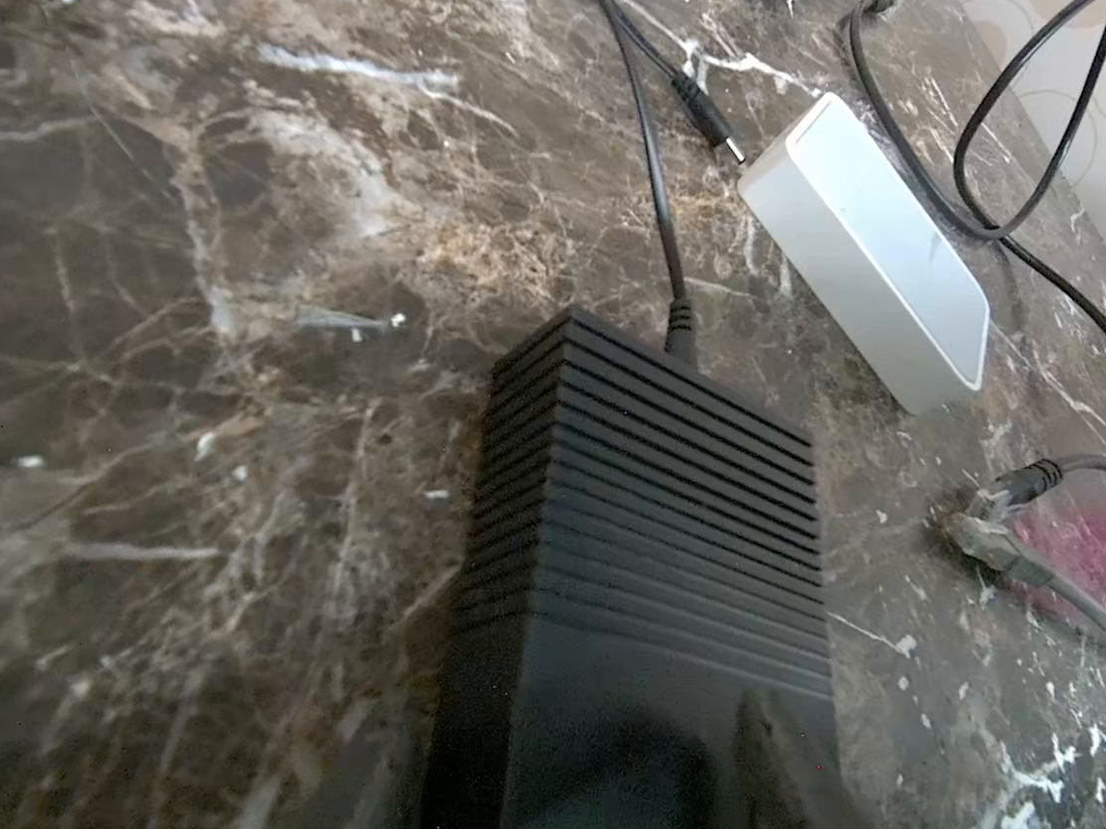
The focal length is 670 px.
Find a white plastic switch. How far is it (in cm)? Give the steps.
Location: (827, 194)
Endpoints: (782, 134), (976, 390)
Size in pixels = √((976 - 782)² + (390 - 134)²) = 321 px
Physical size ≈ 10.3 cm
Depth = focal length · physical size / size in pixels = 670 · 10.3 / 321 = 21.5 cm
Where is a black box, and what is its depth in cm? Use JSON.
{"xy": [642, 582], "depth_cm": 10.1}
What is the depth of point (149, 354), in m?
0.10
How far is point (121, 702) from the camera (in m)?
0.08
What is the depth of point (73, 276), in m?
0.10
